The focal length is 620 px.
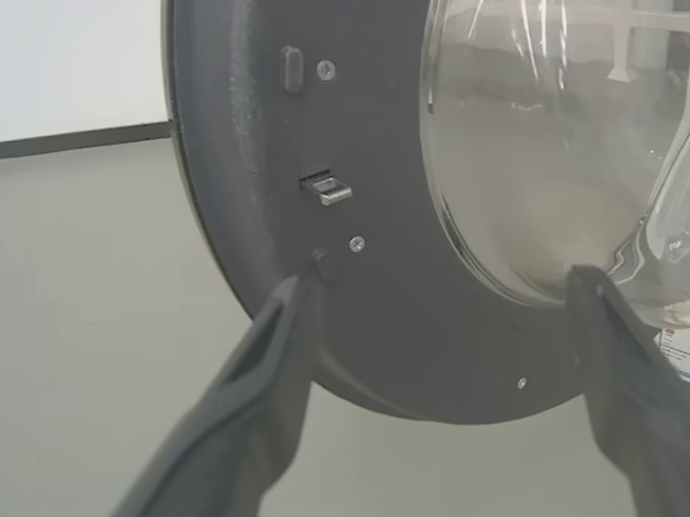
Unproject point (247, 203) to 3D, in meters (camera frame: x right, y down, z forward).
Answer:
(-0.032, -0.019, 0.215)

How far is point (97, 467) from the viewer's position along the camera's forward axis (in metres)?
0.716

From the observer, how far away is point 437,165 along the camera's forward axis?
0.250 metres

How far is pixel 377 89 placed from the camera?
8.68 inches

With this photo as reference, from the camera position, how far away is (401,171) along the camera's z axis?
24.2 centimetres

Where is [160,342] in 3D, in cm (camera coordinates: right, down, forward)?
(-23.3, 10.7, 87.2)

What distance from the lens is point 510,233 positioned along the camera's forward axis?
0.866 feet

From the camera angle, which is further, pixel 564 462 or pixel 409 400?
pixel 564 462

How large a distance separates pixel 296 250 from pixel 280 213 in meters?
0.017

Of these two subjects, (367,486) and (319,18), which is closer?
(319,18)

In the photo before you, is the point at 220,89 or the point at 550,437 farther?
the point at 550,437

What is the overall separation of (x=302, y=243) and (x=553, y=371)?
0.205 m

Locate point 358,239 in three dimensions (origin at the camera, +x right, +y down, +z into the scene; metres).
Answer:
(0.006, -0.007, 0.243)

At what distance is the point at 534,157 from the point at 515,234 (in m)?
0.039

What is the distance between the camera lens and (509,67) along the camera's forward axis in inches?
8.74

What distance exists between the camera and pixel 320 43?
0.203m

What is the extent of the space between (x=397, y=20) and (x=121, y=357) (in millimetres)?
738

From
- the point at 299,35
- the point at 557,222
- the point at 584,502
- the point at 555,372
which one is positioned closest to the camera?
the point at 299,35

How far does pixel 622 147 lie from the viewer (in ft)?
0.784

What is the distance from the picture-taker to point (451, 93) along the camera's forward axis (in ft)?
0.761

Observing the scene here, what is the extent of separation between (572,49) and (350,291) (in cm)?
12.9

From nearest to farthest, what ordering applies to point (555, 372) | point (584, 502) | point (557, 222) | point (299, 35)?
point (299, 35)
point (557, 222)
point (555, 372)
point (584, 502)

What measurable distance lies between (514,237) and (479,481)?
0.437 m
